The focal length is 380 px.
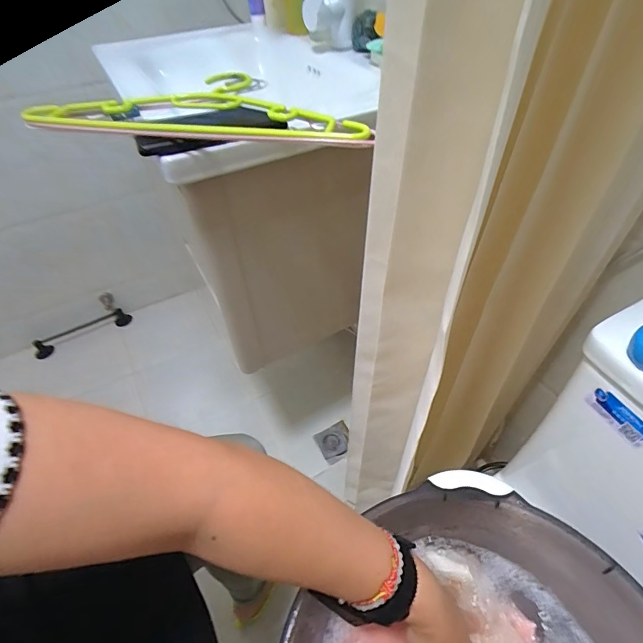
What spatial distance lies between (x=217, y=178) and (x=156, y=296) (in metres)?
1.164

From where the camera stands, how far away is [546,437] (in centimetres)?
57.7

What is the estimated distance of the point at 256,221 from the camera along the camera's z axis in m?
0.517

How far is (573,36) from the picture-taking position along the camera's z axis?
0.942ft

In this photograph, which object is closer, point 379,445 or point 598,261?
point 598,261

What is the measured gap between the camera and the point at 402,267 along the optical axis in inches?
12.12

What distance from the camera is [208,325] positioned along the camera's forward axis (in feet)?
4.520

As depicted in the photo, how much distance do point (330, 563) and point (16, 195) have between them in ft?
4.461

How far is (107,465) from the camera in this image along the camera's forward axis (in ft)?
0.653

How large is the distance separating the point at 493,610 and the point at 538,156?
0.493m

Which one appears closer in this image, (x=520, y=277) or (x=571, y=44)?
(x=571, y=44)

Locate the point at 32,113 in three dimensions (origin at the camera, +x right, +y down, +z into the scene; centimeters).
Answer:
(-33.4, -24.1, 44.0)

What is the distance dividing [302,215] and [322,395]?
2.367 ft

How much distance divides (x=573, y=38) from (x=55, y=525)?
1.508ft

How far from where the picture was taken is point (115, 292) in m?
1.466

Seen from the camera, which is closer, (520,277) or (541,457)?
(520,277)

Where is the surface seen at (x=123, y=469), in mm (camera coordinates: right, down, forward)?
(-107, 80, 205)

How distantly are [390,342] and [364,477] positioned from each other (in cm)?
35.0

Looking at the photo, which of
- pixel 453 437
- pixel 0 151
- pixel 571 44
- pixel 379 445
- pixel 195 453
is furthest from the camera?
pixel 0 151

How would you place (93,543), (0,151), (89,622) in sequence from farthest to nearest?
(0,151), (89,622), (93,543)

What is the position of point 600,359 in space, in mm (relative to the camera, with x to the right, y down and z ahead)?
(275, 38, 375)

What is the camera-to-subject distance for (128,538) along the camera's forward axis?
0.209 metres

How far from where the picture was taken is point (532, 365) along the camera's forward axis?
602mm
